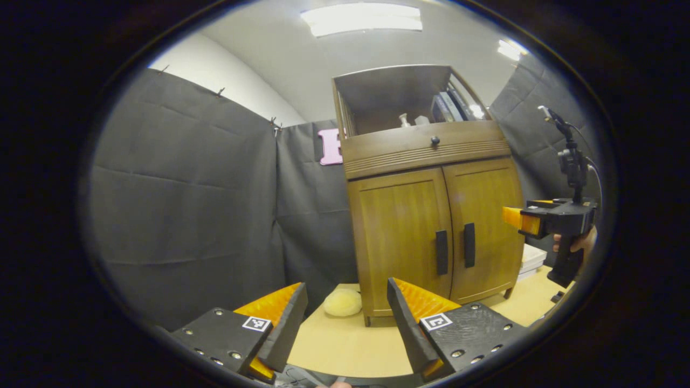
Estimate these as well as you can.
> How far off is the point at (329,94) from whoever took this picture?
92.3 inches
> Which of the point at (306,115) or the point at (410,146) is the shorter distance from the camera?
The point at (410,146)
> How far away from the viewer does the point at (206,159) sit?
29.6 inches
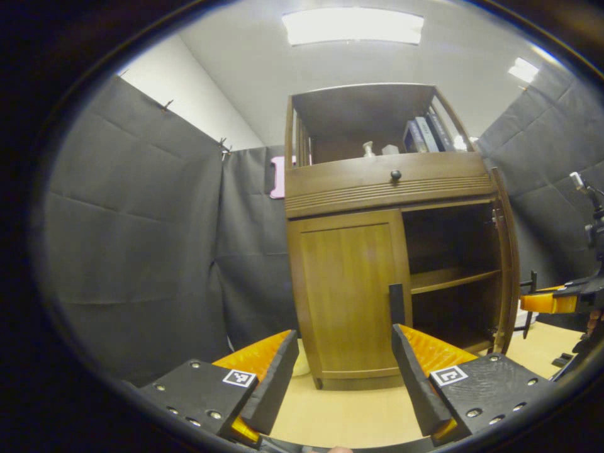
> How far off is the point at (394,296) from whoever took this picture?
17.2 inches
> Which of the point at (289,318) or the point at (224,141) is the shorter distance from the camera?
The point at (289,318)
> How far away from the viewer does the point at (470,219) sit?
21.5 inches
